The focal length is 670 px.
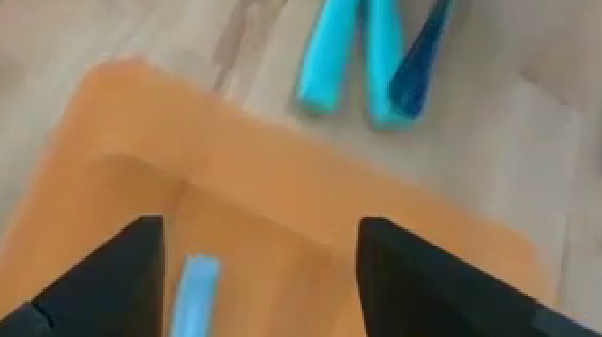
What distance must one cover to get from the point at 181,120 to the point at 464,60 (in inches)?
6.59

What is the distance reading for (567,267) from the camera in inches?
13.96

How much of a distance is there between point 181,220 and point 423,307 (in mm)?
212

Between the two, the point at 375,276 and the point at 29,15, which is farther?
the point at 29,15

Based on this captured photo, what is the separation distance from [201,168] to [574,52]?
0.773 feet

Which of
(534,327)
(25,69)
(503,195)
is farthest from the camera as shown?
(503,195)

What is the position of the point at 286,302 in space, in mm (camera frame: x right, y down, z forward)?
(-7, 57, 294)

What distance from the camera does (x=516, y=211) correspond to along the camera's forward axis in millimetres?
354

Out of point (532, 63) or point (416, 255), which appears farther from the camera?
point (532, 63)

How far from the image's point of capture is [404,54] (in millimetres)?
352

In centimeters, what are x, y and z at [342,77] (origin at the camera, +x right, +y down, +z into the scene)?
(2.0, -4.6, 34.0)

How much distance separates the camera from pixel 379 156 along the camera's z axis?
33.5 centimetres

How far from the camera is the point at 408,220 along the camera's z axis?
0.328 m

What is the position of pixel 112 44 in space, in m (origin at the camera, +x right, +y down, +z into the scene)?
(-0.087, -0.058, 0.300)

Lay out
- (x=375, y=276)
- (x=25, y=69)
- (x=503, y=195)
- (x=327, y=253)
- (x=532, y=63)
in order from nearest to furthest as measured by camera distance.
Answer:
(x=375, y=276), (x=25, y=69), (x=327, y=253), (x=503, y=195), (x=532, y=63)

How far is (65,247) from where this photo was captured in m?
0.265

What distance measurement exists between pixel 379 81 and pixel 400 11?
0.056 m

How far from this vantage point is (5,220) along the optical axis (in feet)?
0.851

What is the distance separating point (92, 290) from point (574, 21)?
15.60 inches

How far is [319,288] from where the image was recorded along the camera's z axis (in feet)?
0.989

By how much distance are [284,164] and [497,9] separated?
16.8 cm

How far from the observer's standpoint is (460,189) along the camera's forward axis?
34.6 cm

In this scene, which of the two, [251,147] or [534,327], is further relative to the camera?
[251,147]
